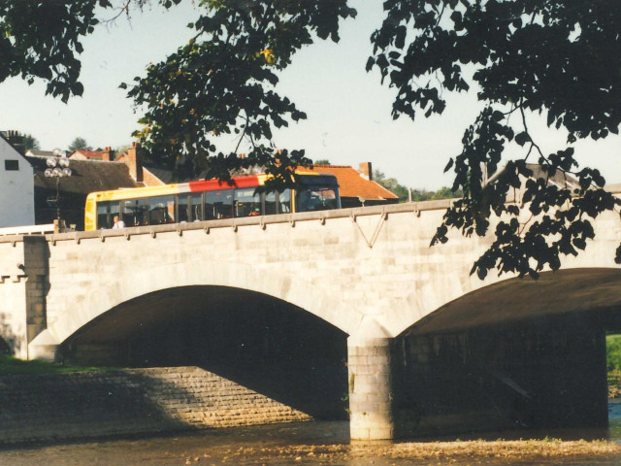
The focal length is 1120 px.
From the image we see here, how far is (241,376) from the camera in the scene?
3408cm

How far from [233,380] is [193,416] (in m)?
3.02

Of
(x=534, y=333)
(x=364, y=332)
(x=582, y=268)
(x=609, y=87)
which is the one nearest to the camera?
(x=609, y=87)

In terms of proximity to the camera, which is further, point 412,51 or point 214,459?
point 214,459

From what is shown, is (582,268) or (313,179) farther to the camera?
(313,179)

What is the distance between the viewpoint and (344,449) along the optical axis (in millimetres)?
25365

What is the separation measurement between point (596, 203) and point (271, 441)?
19.4 metres

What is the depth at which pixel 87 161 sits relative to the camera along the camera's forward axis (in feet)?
205

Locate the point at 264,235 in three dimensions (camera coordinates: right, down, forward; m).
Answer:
(-1.19, 0.06, 28.85)

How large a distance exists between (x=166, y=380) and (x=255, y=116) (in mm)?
20710

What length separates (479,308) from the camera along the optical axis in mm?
27624

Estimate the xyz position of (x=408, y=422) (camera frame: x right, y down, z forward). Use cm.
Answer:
(234, 456, 2686)

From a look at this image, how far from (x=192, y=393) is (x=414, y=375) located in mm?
7102

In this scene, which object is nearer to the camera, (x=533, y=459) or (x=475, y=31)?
(x=475, y=31)

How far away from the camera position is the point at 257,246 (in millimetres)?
28991

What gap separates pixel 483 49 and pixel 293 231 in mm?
18596

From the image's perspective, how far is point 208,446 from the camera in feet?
89.0

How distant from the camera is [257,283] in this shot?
2888cm

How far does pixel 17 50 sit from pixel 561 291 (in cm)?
1869

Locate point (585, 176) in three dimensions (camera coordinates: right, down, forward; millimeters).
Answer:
(2477, -511, 10072)

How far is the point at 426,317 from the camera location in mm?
26082

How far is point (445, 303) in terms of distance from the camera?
25.4 meters

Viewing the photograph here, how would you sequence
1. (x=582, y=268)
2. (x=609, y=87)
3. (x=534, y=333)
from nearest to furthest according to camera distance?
(x=609, y=87)
(x=582, y=268)
(x=534, y=333)
